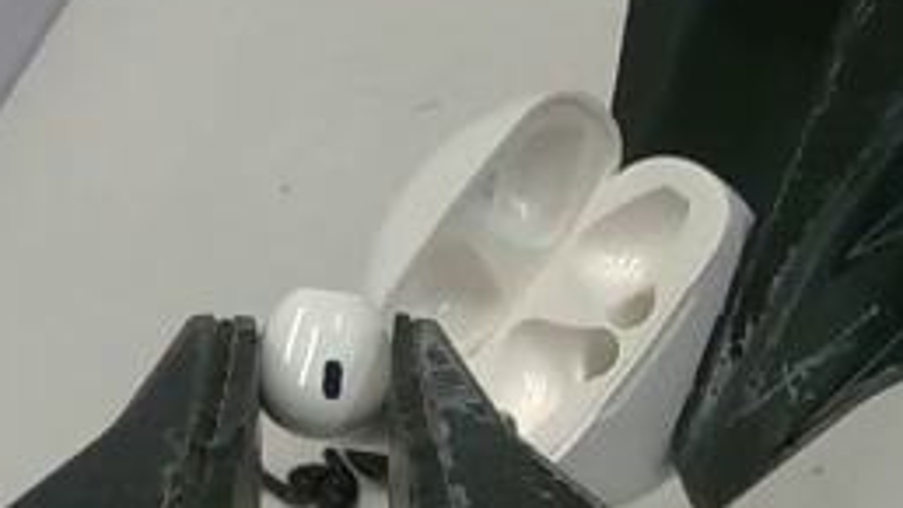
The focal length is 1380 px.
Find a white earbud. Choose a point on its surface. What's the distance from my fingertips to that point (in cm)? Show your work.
Where the fingertips would meet: pixel (327, 356), depth ≈ 14.9 cm
White earbud: pixel (320, 334), depth ≈ 14.4 cm
Forward = object depth - fingertip depth = 14.4 - 14.9 = -0.5 cm
Right of the fingertips ≈ -0.1 cm
Down from the fingertips ≈ -0.3 cm
Total distance = √(forward² + right² + down²) = √((-0.5)² + (-0.1)² + (-0.3)²) = 0.6 cm
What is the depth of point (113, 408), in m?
0.579
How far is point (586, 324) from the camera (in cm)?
17.4
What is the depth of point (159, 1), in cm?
76.0
